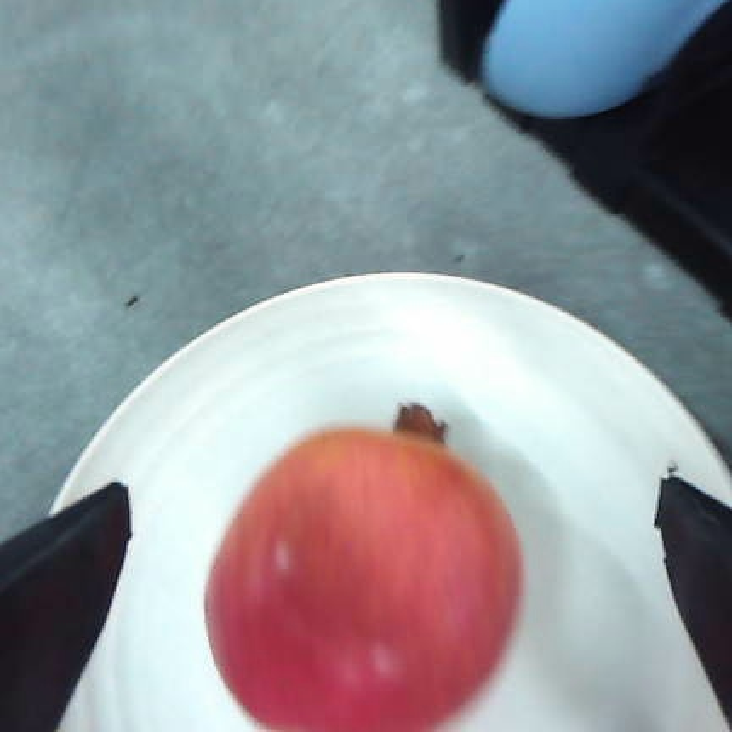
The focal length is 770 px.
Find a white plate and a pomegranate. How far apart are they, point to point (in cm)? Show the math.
White plate: pixel (571, 426), depth ≈ 23.9 cm
Pomegranate: pixel (363, 591), depth ≈ 15.9 cm
Gap across the image ≈ 6.6 cm
Depth gap = 23.9 - 15.9 = 8.0 cm
Distance = sqrt(gap across the image^2 + depth gap^2) = sqrt(6.6^2 + 8.0^2) = 10.4 cm
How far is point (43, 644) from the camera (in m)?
0.095
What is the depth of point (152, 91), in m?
0.320
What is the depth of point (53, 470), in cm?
25.8
